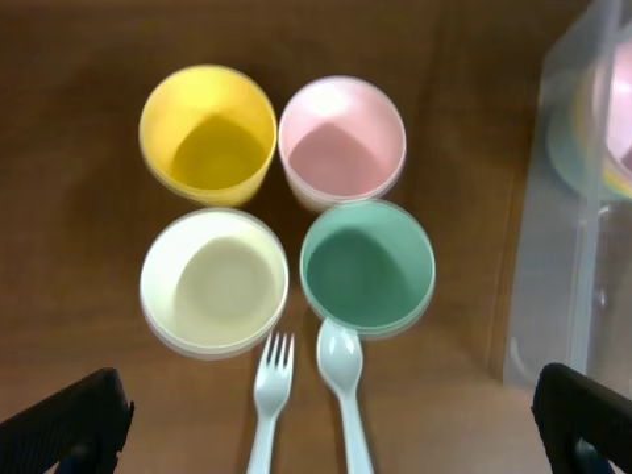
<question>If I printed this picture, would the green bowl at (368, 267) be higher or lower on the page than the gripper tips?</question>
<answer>higher</answer>
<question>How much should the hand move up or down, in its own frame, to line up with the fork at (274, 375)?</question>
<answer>down: 149 mm</answer>
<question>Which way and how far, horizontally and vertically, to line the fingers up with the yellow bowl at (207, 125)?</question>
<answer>left: 91 mm; up: 11 mm</answer>
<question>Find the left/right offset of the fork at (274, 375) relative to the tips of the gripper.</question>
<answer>left: 44 mm</answer>
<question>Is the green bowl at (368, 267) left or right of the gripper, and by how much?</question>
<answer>right: 23 mm</answer>
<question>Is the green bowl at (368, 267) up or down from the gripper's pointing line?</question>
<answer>down</answer>
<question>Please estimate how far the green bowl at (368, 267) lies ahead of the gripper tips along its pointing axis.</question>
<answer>204 mm</answer>
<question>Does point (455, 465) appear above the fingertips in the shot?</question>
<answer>no</answer>
